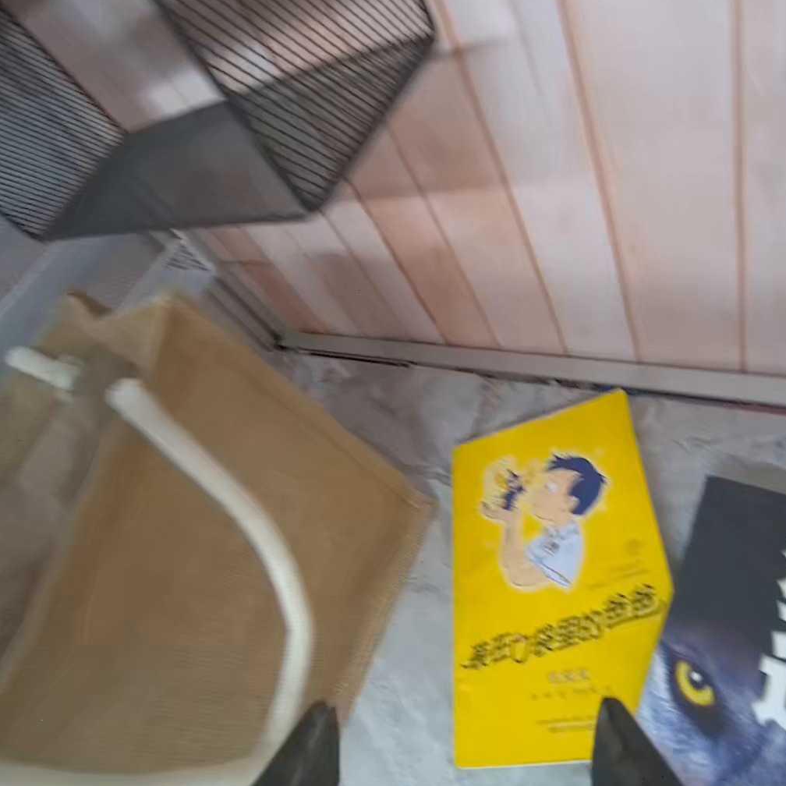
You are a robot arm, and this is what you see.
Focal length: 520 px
Q: After a vertical flip (top swapped with bottom), which half of the image would the yellow cartoon-cover book be in, right or left?
a: left b: right
A: b
Q: To remove the yellow cartoon-cover book from the shot by discarding one half, right or left, which half goes?
a: right b: left
A: a
